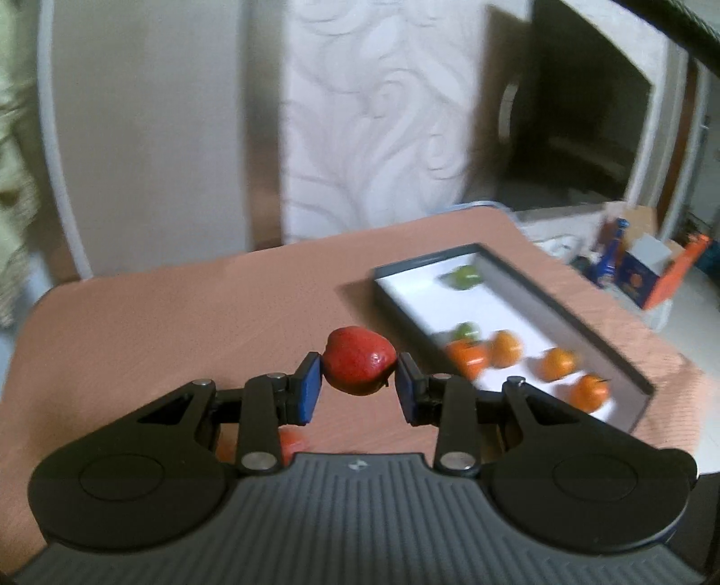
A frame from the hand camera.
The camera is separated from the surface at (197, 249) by 46 cm.
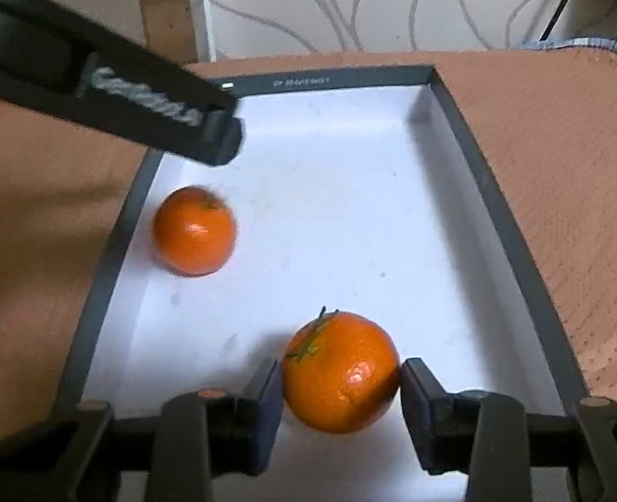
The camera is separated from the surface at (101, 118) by 10 cm.
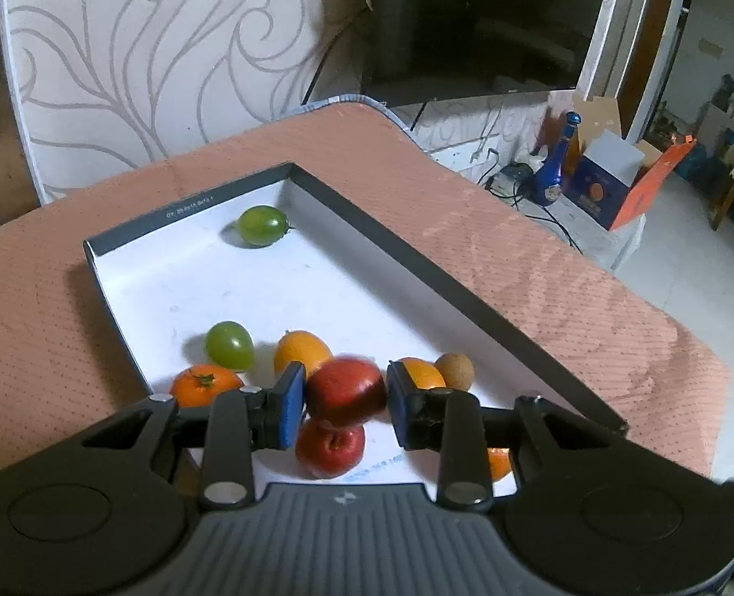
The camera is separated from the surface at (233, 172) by 36 cm.
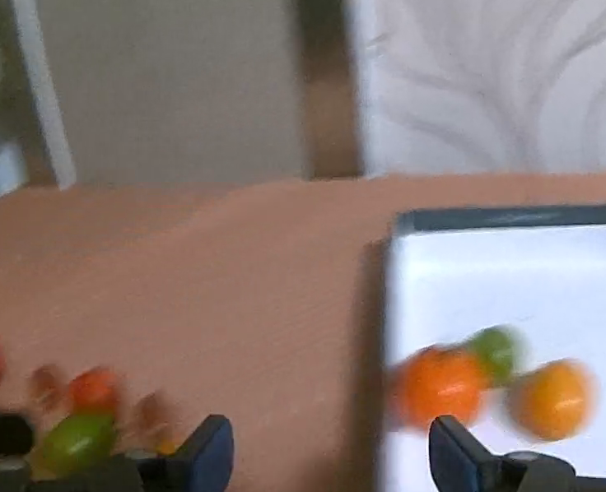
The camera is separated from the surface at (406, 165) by 64 cm.
